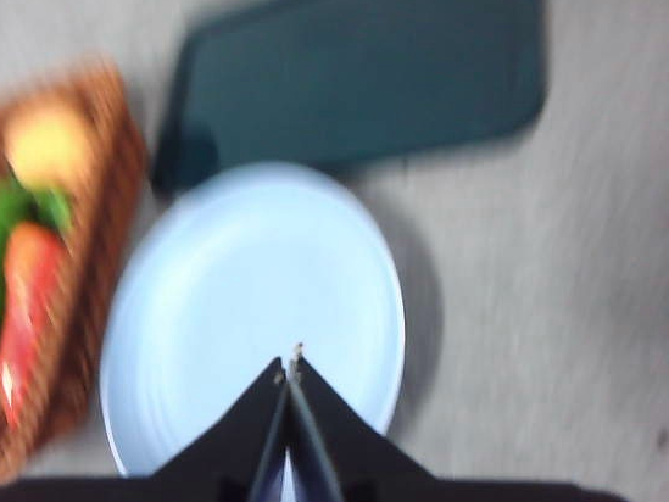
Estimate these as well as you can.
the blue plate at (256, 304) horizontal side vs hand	left
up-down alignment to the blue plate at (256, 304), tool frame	down: 6.7 cm
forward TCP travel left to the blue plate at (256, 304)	19.1 cm
